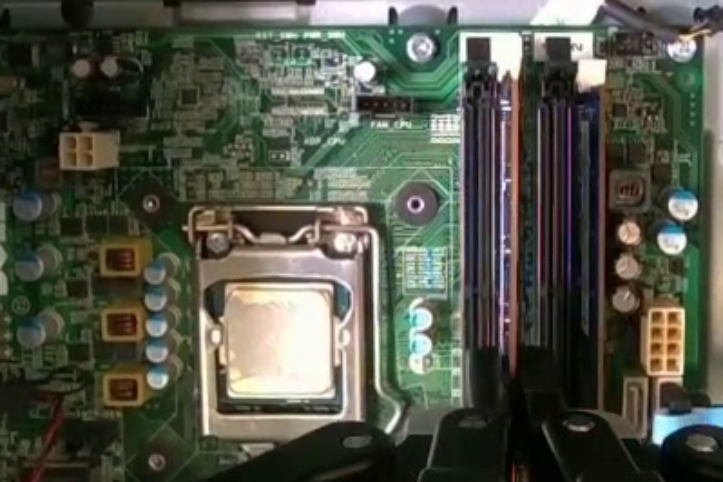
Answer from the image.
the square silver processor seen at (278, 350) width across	31 mm.
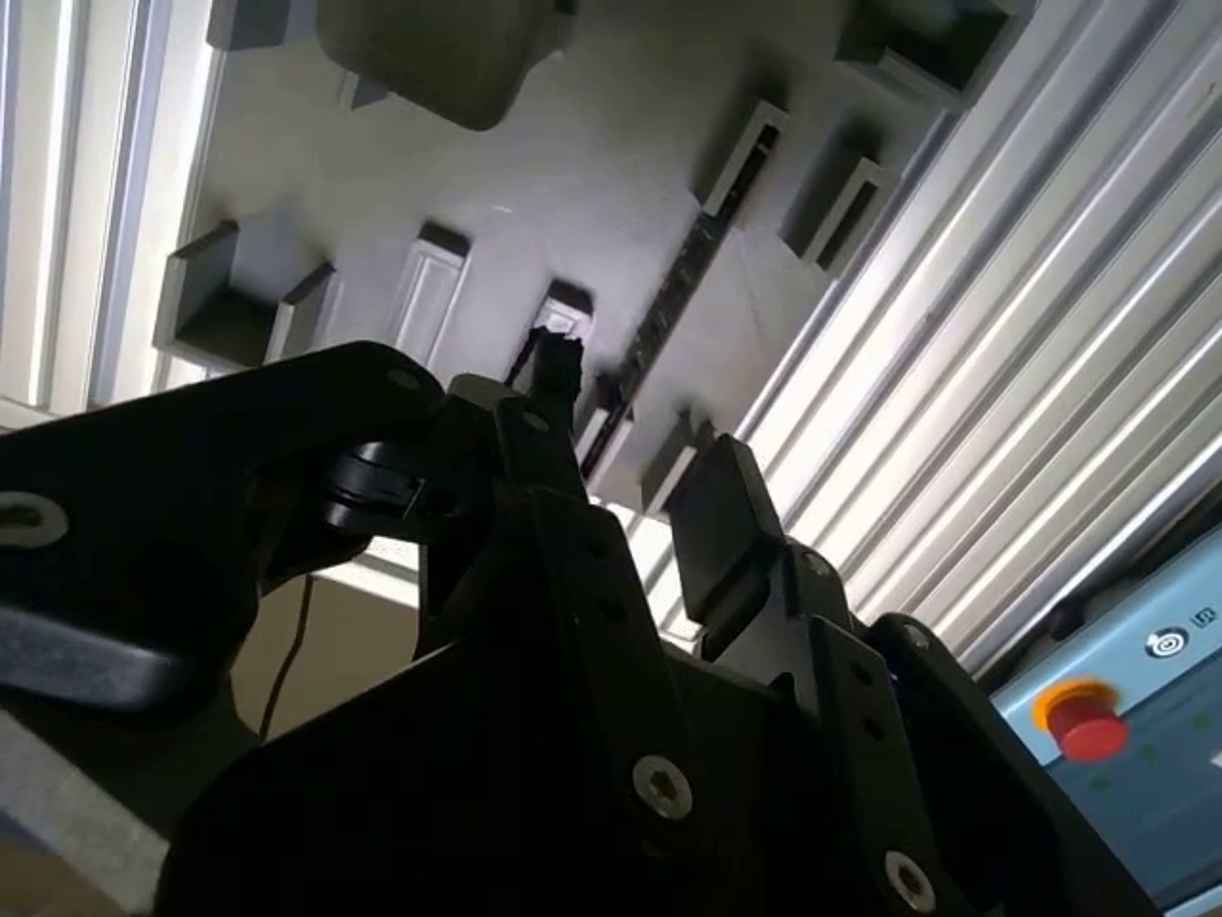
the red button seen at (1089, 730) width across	26 mm.
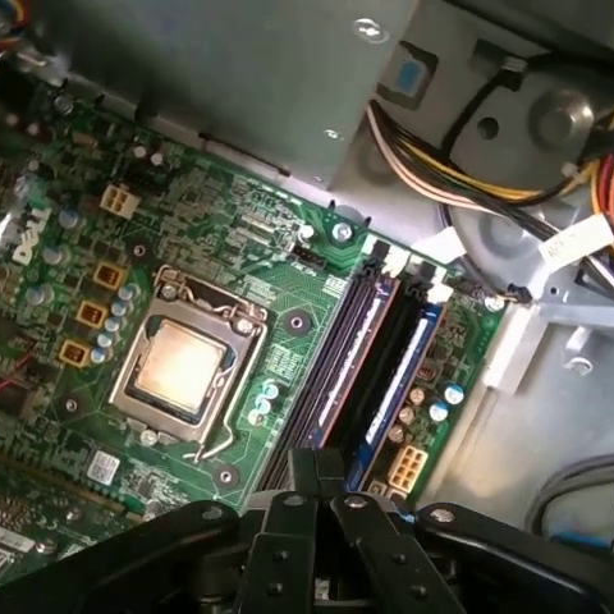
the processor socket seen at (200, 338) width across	51 mm.
